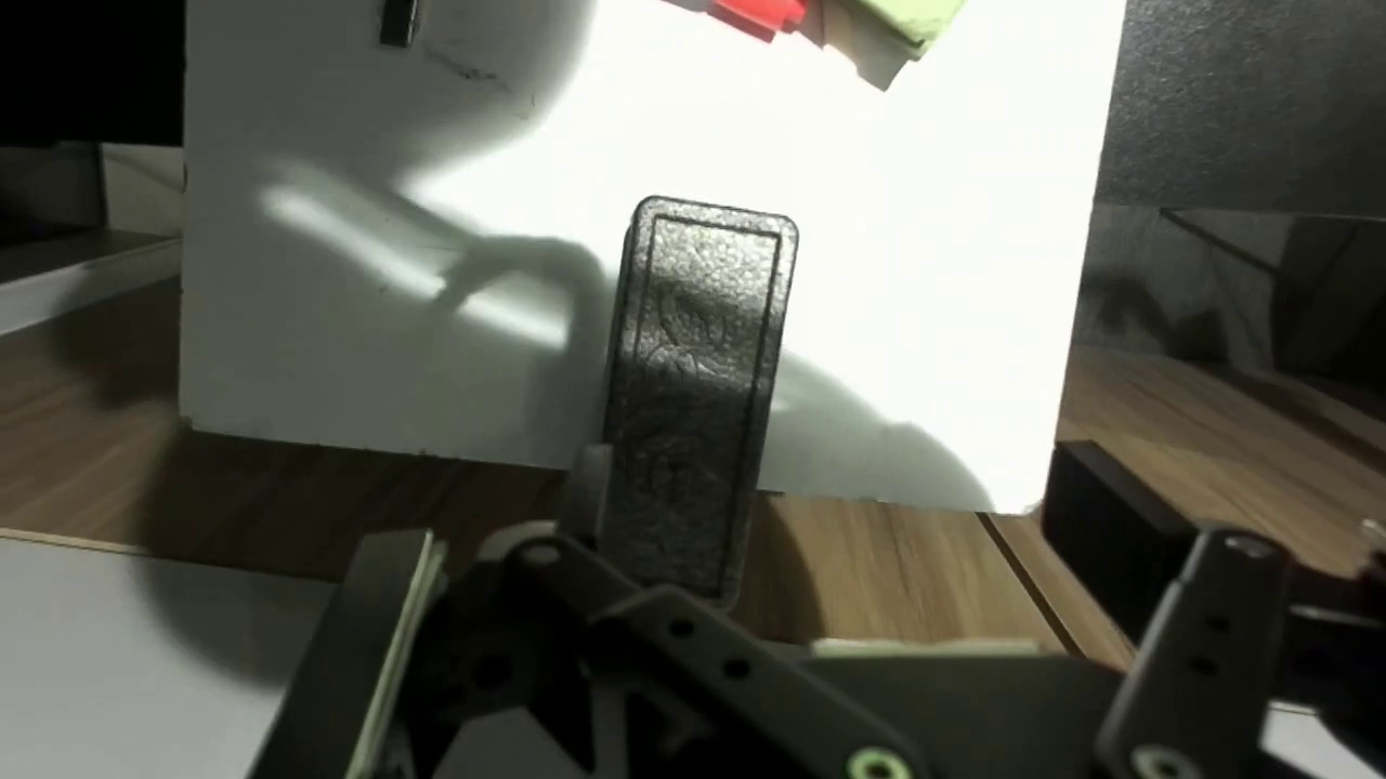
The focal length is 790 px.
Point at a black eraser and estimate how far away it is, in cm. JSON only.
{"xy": [703, 356], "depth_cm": 24.3}
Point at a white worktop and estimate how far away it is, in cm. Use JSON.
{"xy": [954, 269], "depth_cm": 25.6}
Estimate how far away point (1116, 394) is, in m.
1.073
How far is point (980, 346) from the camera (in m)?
0.257
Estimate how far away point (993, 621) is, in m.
0.526
